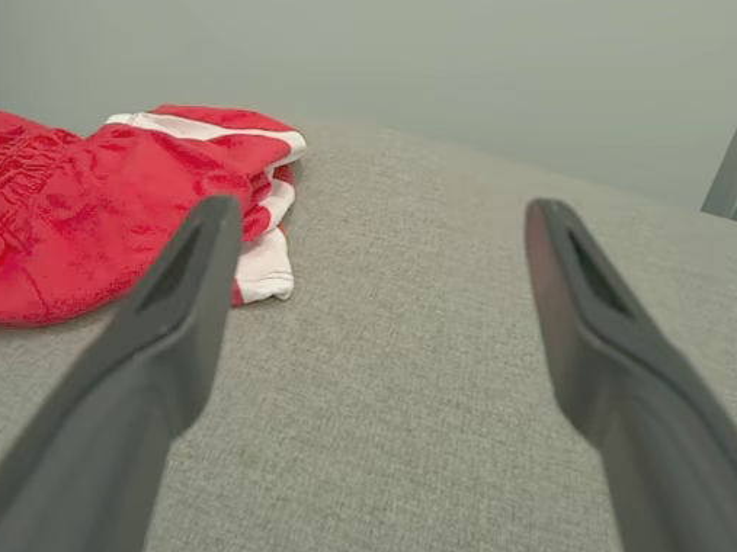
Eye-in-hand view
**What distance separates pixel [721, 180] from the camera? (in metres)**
0.787 m.

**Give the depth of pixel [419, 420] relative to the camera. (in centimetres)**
29.2 cm.

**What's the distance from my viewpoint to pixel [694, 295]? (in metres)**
0.394 m.

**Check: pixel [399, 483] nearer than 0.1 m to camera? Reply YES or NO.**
NO.

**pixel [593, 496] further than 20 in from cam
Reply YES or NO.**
NO.

